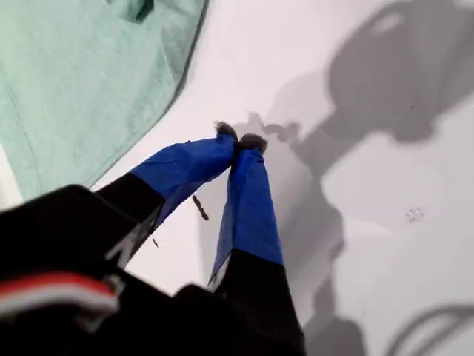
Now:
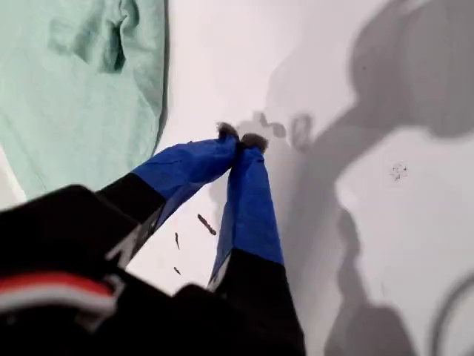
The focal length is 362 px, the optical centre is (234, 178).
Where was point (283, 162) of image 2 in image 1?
[302, 174]
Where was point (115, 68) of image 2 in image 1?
[138, 17]
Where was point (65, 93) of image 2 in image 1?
[67, 22]
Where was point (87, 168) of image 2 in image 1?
[76, 112]
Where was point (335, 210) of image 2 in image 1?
[341, 233]
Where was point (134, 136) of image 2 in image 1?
[142, 97]
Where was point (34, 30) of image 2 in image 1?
out of view
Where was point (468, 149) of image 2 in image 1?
out of view
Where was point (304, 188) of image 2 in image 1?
[316, 205]
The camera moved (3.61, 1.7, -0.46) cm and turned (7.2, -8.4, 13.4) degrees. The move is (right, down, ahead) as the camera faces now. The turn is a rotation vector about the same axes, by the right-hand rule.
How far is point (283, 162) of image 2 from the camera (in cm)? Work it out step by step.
In image 1: (302, 174)
Lens distortion: small
Without the rotation = (302, 174) rotated by (-7.2, 8.4, -13.4) degrees = (361, 197)
Shift in x = 361 − 283 = 78 px
Pixels from centre = 361 − 234 = 127 px
Depth = (focal length × move right − pixels from centre × move ahead) ÷ shift = (362 × 3.61 − 127 × (-0.46)) ÷ 78 = (1306.82 − (-58.42)) ÷ 78 = 1365.24 ÷ 78 = 17.5 cm
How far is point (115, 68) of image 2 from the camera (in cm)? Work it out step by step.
In image 1: (138, 17)
Lens distortion: small
Without the rotation = (138, 17) rotated by (-7.2, 8.4, -13.4) degrees = (169, 91)
Shift in x = 169 − 115 = 54 px
Pixels from centre = 169 − 234 = -65 px
Depth = (focal length × move right − pixels from centre × move ahead) ÷ shift = (362 × 3.61 − (-65) × (-0.46)) ÷ 54 = (1306.82 − 29.9) ÷ 54 = 1276.92 ÷ 54 = 23.6 cm
